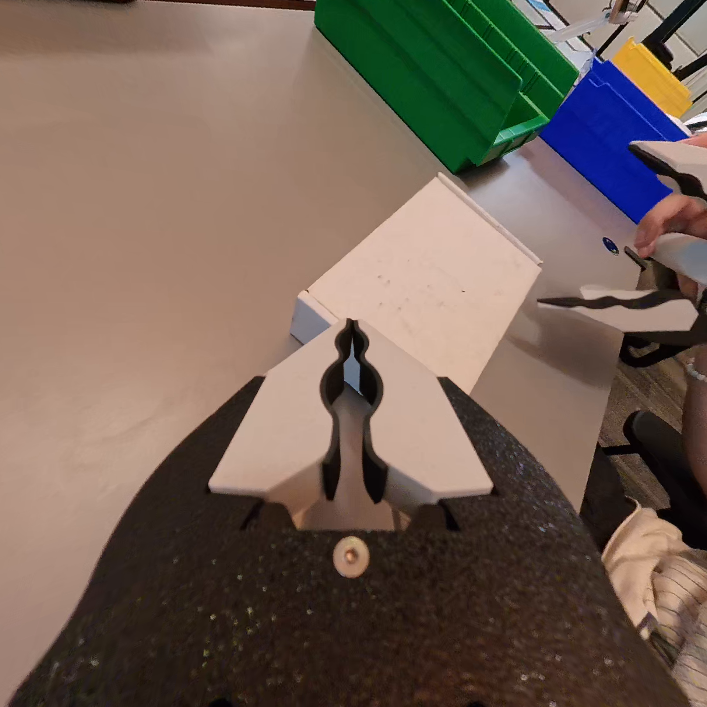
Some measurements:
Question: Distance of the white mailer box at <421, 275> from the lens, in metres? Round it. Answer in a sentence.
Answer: From the viewpoint of this photo, the white mailer box at <421, 275> is 0.18 m away.

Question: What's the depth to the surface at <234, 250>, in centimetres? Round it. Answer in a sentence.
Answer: From the lens, the surface at <234, 250> is about 21 cm away.

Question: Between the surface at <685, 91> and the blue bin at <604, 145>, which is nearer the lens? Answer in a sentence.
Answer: Between the blue bin at <604, 145> and the surface at <685, 91>, the lens is nearest to the blue bin at <604, 145>.

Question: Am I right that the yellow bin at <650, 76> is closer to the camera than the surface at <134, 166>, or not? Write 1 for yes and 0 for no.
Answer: 0

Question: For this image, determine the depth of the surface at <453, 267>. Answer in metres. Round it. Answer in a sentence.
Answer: The camera sees the surface at <453, 267> at a depth of 0.19 m.

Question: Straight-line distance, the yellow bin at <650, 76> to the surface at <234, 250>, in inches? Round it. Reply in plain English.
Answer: Straight-line distance, the yellow bin at <650, 76> to the surface at <234, 250>: 58 in.

